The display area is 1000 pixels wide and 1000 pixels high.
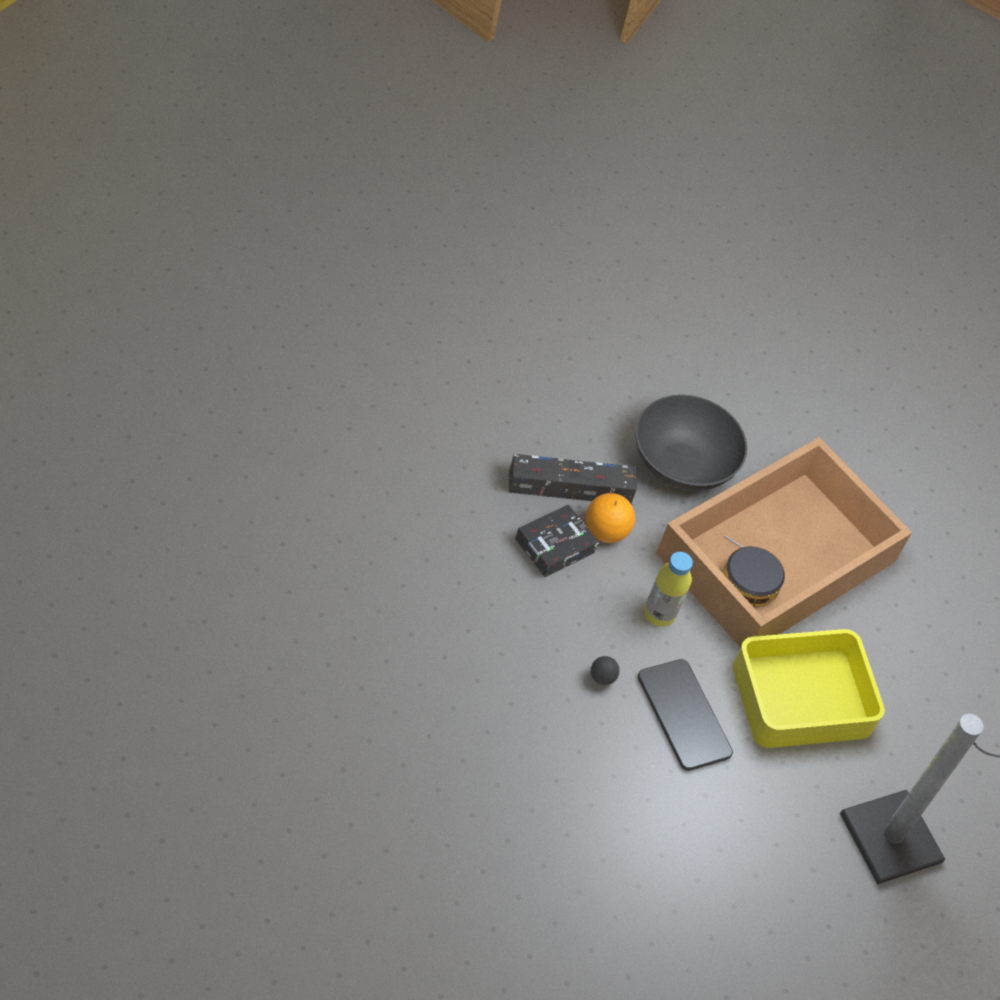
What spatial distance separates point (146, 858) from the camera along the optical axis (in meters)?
2.448

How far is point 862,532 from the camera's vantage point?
9.594ft

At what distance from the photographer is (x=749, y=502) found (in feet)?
9.543

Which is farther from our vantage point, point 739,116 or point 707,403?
point 739,116

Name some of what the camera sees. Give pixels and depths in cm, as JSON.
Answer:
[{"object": "box", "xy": [570, 478], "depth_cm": 285.2}]

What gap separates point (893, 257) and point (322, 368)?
99.3 cm

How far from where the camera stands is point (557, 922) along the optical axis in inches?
97.92

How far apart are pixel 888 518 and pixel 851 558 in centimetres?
8.3

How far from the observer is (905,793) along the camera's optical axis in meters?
2.663

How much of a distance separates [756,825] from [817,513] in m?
0.536

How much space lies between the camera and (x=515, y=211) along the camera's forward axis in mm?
3205

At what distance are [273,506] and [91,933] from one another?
0.675 m

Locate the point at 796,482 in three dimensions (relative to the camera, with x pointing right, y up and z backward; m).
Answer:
(0.442, 0.026, -2.964)

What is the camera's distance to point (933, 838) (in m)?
2.629

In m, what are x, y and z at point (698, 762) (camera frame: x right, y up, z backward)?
(0.264, -0.349, -2.647)

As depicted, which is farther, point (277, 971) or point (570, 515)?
point (570, 515)

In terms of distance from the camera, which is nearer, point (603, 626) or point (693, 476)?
point (603, 626)

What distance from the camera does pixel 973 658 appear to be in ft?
9.288
